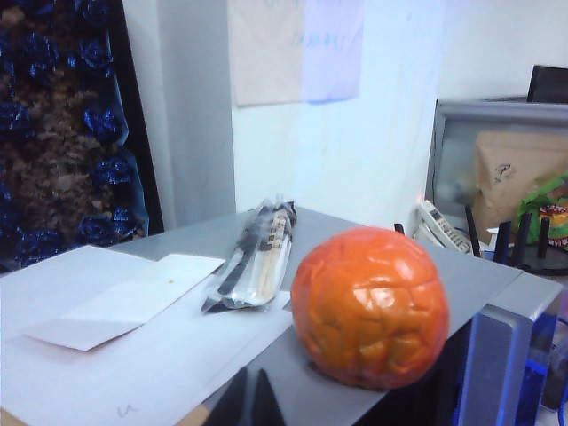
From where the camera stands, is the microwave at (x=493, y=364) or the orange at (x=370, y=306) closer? The orange.
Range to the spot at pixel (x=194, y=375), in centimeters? 20.3 cm.
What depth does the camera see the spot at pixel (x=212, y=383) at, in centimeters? 19.8 cm.
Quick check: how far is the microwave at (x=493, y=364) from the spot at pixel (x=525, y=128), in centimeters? 85.9 cm.
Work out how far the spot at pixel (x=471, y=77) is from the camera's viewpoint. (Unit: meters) 1.331 m.
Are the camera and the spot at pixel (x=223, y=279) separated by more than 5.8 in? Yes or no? Yes.
